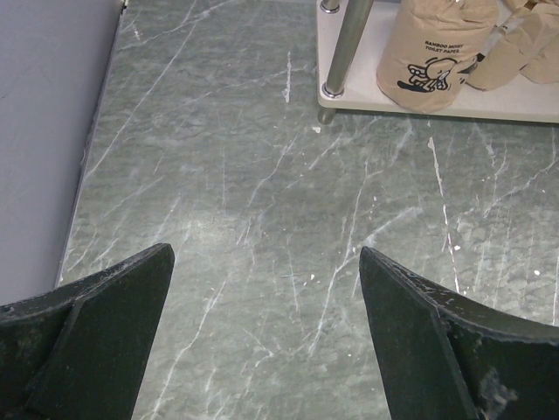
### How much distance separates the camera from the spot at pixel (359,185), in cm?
48.8 centimetres

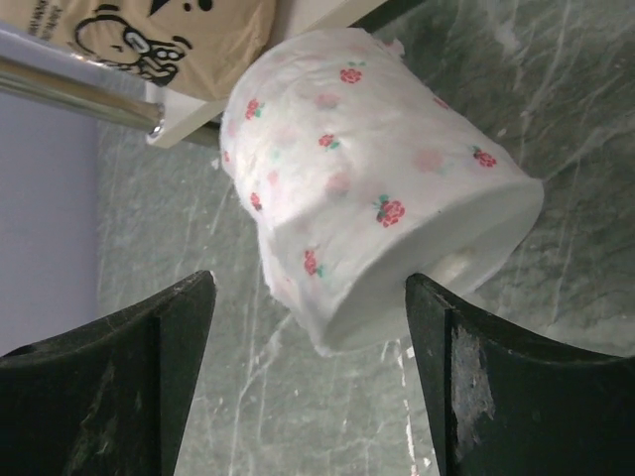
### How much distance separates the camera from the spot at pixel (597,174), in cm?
17.3 centimetres

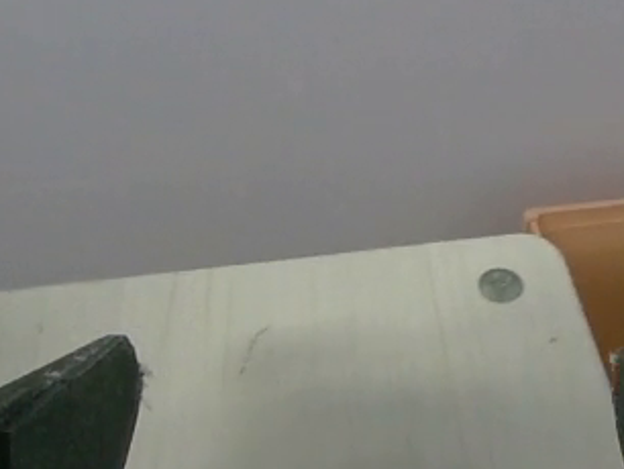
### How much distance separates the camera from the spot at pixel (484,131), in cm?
34.4 centimetres

